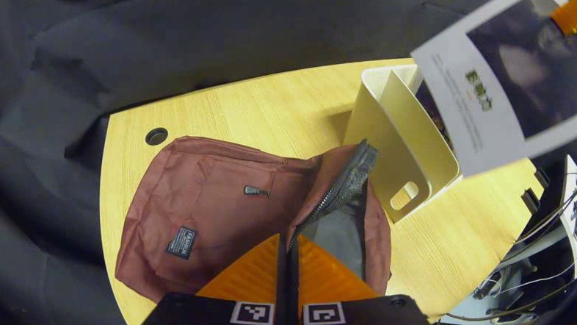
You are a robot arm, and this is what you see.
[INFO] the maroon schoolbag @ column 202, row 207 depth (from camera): 299mm
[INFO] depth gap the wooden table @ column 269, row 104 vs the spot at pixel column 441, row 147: 212mm
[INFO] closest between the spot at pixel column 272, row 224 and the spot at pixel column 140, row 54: The spot at pixel column 272, row 224
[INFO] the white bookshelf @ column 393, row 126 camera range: 327mm
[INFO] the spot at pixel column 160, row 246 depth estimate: 252mm
